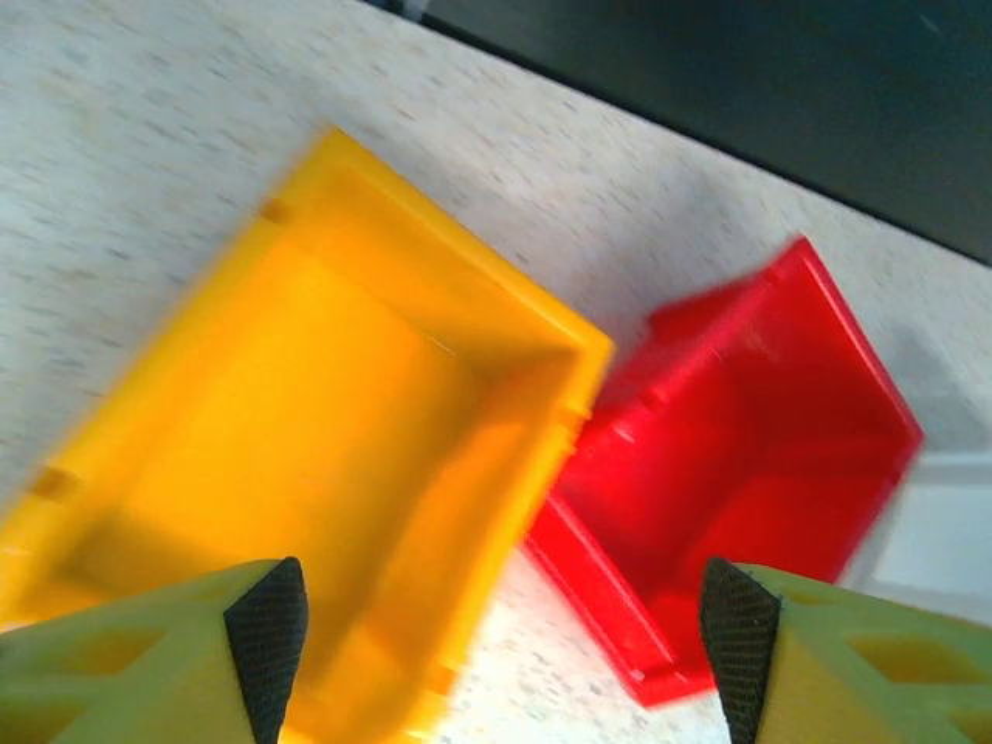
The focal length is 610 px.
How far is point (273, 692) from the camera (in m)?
0.09
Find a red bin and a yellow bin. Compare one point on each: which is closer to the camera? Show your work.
Red bin: at (744, 450), depth ≈ 34.0 cm
Yellow bin: at (310, 450), depth ≈ 23.9 cm
Compare the depths: 23.9 < 34.0
Closer to the camera: yellow bin
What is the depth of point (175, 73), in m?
0.24
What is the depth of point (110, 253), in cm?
22.0
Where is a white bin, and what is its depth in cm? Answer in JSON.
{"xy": [949, 535], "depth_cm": 36.1}
